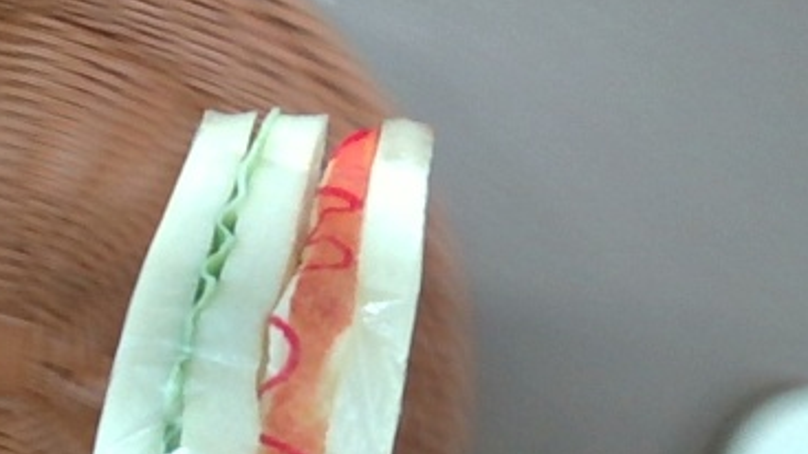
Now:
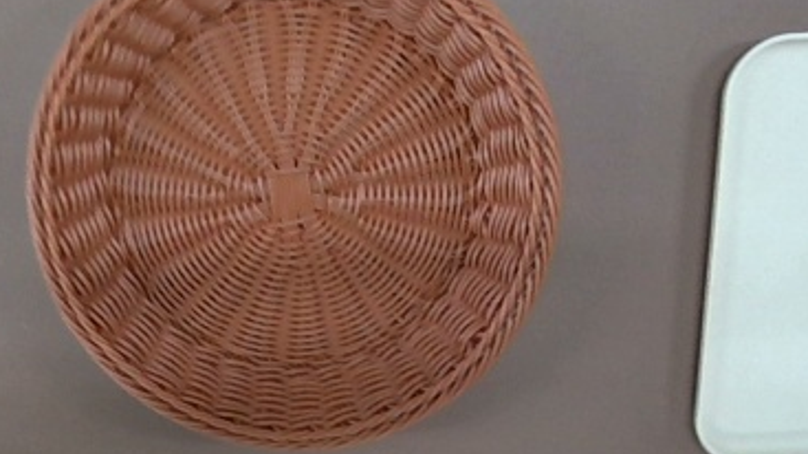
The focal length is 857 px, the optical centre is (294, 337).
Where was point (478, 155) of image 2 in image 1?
hidden
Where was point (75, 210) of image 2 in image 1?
out of view
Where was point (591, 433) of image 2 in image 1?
out of view
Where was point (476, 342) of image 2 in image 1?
out of view
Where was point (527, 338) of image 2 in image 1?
out of view
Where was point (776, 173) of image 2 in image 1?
out of view
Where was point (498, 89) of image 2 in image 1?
hidden
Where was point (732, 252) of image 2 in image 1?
out of view
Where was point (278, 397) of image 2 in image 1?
out of view
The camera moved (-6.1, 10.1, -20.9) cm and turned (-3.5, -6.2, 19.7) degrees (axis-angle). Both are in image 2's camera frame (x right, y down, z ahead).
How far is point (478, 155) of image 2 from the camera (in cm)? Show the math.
In image 1: hidden, so can't triangulate
Depth by eye: about 49.6 cm
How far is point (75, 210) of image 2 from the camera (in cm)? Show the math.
In image 1: out of view, so can't triangulate
Depth by eye: about 49.4 cm
